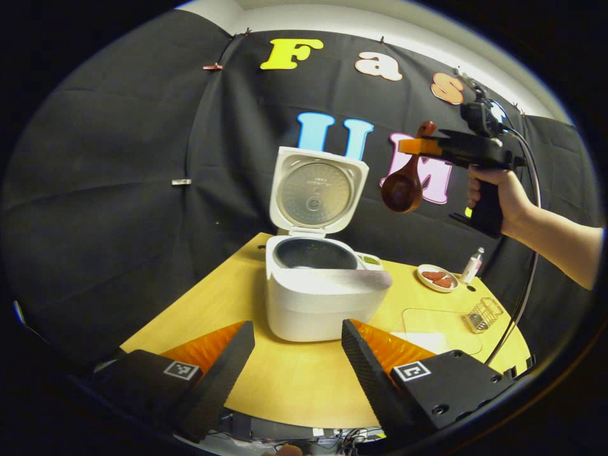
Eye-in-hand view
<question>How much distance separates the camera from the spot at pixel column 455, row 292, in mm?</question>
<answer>It's 627 mm away.</answer>
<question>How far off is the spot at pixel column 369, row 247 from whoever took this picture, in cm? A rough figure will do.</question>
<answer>That's 94 cm.</answer>
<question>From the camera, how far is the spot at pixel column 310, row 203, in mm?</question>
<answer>560 mm from the camera.</answer>
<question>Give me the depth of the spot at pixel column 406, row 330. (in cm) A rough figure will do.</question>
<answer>Somewhere near 43 cm.</answer>
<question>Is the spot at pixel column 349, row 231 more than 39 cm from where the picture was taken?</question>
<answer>yes</answer>
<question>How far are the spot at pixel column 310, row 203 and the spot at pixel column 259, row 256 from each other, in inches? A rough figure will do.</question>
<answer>Straight line: 13 in.</answer>
